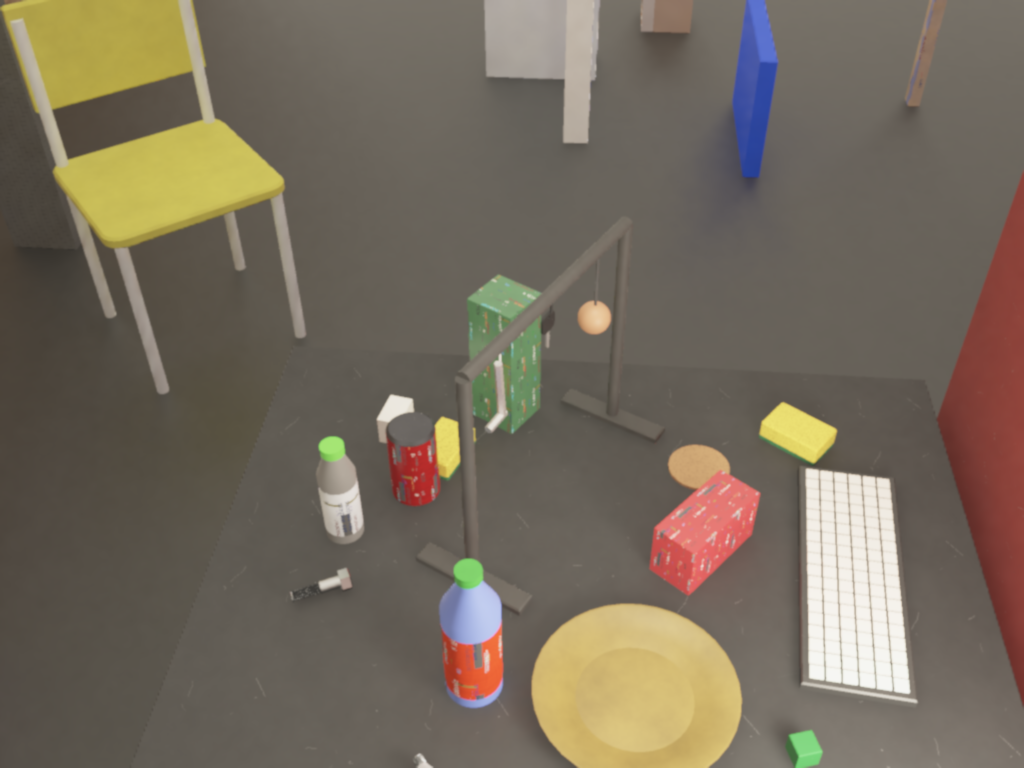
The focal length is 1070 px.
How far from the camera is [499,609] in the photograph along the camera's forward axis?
3.784 feet

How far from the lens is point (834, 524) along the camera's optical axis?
1.41m

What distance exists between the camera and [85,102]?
384.9 centimetres

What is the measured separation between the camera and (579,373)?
1.67 m

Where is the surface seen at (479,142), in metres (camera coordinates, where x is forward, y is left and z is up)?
(3.607, 0.110, 0.815)

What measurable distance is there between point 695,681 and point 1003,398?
59.1 centimetres

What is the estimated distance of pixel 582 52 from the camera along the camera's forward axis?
338.2cm

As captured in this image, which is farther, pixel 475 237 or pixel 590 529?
pixel 475 237

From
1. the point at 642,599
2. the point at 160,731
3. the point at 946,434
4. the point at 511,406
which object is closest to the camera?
the point at 160,731

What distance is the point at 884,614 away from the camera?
1.30m

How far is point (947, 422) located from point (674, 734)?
75.9 centimetres

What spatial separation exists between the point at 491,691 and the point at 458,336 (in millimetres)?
1675

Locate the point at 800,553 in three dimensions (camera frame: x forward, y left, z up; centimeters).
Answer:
(137.9, -37.2, -21.9)

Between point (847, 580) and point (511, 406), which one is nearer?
point (847, 580)

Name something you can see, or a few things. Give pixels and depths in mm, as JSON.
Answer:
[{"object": "bottle", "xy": [471, 637], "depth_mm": 1140}, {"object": "box", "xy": [703, 531], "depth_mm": 1319}]

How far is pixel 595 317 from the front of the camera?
1.37 metres

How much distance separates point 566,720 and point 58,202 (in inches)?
96.04

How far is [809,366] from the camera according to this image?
2719mm
